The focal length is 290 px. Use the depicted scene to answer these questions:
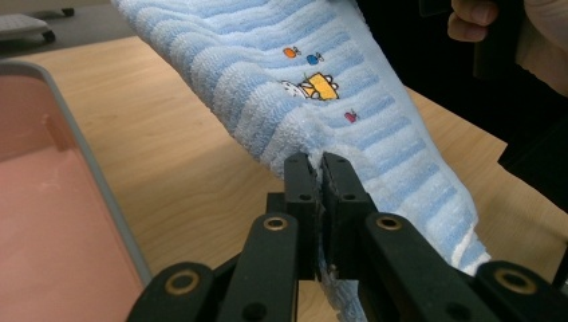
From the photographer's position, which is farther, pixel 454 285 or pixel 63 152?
pixel 63 152

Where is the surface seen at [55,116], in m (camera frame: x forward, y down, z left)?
(0.254, -0.040, 0.201)

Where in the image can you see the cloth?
(348, 101)

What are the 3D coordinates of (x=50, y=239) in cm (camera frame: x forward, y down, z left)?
(22.2, 6.0, 18.0)

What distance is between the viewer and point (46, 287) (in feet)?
0.65

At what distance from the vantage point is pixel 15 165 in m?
0.26

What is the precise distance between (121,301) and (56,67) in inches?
13.61

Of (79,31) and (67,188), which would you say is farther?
(79,31)

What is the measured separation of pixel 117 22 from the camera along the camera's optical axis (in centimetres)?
172.7

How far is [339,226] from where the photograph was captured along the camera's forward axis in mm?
78

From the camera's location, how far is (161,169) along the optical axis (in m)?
0.28

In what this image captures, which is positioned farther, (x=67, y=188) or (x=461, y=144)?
(x=461, y=144)

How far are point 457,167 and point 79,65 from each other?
1.659 feet

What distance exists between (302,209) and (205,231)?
0.19 m

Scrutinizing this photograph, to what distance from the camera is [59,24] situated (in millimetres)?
1616

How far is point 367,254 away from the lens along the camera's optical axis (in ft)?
0.23

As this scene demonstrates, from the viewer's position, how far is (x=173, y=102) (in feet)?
1.18
